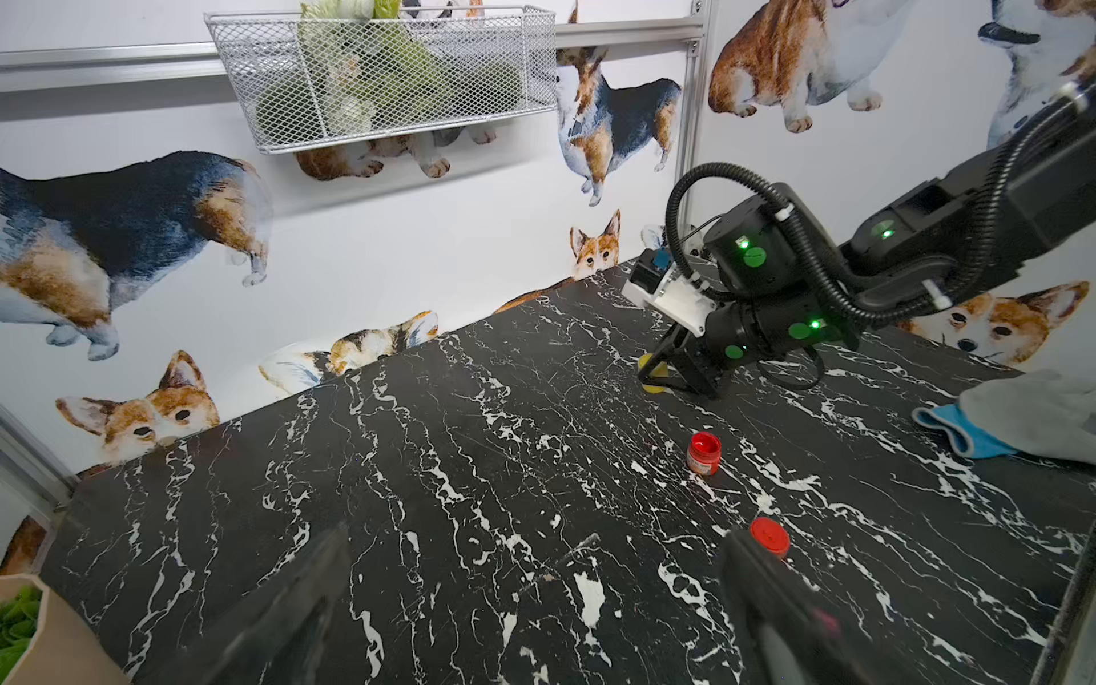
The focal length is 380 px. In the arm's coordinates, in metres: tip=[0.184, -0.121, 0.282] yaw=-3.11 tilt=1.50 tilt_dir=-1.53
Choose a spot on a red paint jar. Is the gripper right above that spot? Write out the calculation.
Red paint jar: pixel (705, 450)
Going straight down, the gripper lands: below the picture
Offset right in the picture ≈ 0.171 m
Offset up in the picture ≈ 0.249 m
Picture right, in the arm's axes = (cos(yaw), sin(yaw)) = (cos(-3.11), sin(-3.11)) = (-1.000, -0.032)
Picture up, in the arm's axes = (-sin(yaw), cos(yaw)) = (0.032, -1.000)
Move = offset right × picture right + offset up × picture up = 0.171 × (-1.000, -0.032) + 0.249 × (0.032, -1.000) = (-0.163, -0.254) m
New position = tip + move = (0.184, -0.121) + (-0.163, -0.254) = (0.021, -0.375) m
Length of the move = √((-0.163)² + (-0.254)²) = 0.302 m
Lined up (within 0.02 m)? 0.302 ≥ 0.02, so no
